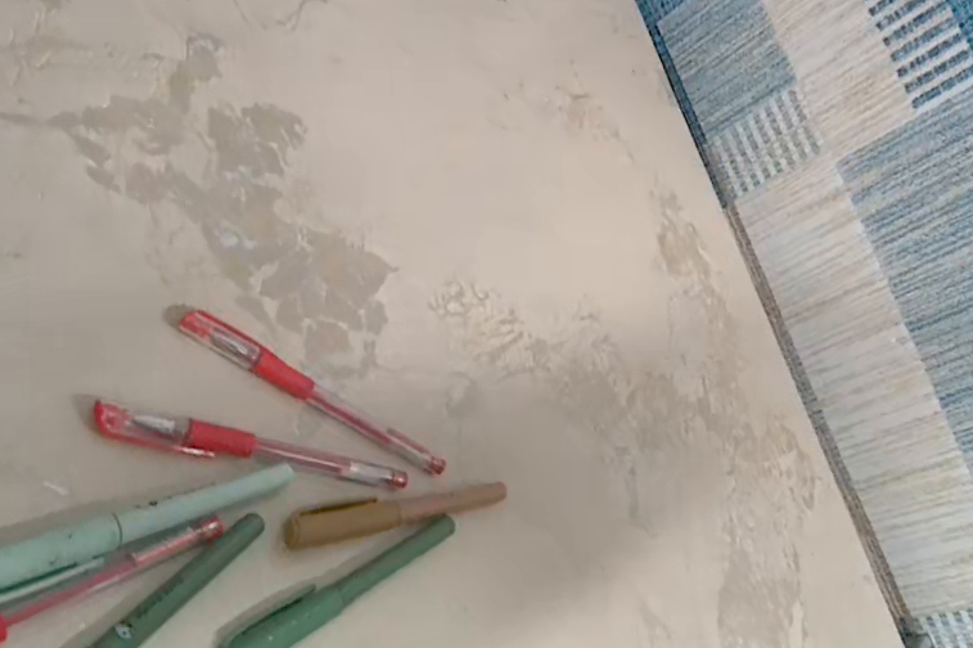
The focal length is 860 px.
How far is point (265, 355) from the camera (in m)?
0.405
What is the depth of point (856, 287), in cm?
84.3
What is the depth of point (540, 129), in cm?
65.5
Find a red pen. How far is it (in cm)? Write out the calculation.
Location: (214, 331)
Opposite edges: (182, 314), (444, 467)
Span in pixels = sqrt((444 - 182)^2 + (467 - 314)^2) = 303 px
Actual span: about 14.8 cm
Depth = focal length * actual span / span in pixels = 860 * 14.8 / 303 = 42.0 cm
